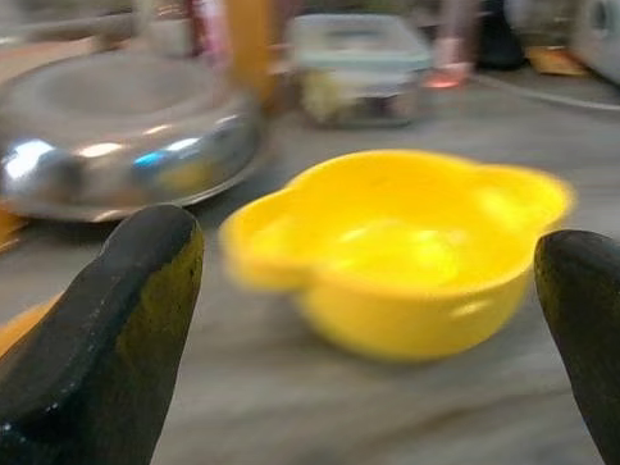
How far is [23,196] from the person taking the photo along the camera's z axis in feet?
0.894

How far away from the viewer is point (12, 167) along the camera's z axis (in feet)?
0.905

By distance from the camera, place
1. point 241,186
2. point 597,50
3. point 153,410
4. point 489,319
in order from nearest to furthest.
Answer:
point 153,410, point 489,319, point 241,186, point 597,50

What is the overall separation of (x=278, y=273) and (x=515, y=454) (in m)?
0.104

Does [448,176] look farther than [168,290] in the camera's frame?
Yes

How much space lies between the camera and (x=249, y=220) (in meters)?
0.205

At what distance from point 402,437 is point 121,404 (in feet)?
0.471

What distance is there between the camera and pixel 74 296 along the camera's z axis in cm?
7.0

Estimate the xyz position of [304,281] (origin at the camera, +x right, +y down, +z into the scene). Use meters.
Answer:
(-0.002, 0.017, 0.185)

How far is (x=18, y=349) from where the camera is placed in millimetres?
65

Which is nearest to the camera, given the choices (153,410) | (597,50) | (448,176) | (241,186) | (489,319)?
(153,410)

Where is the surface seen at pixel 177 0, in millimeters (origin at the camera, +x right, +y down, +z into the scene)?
(-112, -197, 439)

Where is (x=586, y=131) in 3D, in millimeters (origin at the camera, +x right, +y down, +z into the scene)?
(227, -83, 412)

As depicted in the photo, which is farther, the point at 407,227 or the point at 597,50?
the point at 597,50

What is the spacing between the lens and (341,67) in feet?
1.206

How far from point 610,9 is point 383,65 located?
247mm

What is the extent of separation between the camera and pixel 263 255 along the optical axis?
188 mm

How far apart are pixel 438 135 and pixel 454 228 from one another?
175mm

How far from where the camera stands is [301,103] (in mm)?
416

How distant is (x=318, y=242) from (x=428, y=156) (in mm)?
66

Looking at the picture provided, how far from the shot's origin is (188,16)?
43.7 cm

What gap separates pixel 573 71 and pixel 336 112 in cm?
30.3

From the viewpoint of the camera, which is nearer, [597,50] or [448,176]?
[448,176]
